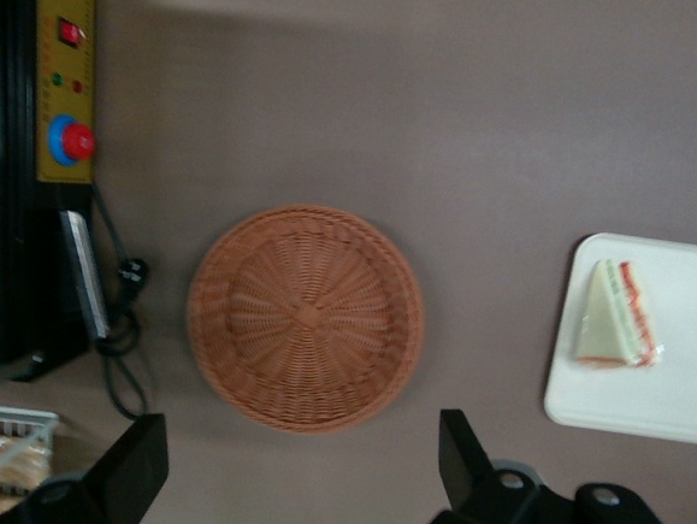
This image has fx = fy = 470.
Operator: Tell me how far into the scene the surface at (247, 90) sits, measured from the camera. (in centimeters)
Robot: Its depth is about 60.0 cm.
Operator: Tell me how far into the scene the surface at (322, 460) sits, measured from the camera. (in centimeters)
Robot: Its depth is about 66.9 cm.
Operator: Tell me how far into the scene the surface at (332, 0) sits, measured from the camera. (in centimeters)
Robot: Its depth is about 57.9 cm.
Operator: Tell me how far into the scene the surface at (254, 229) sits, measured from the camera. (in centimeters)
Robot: Its depth is about 57.7 cm.
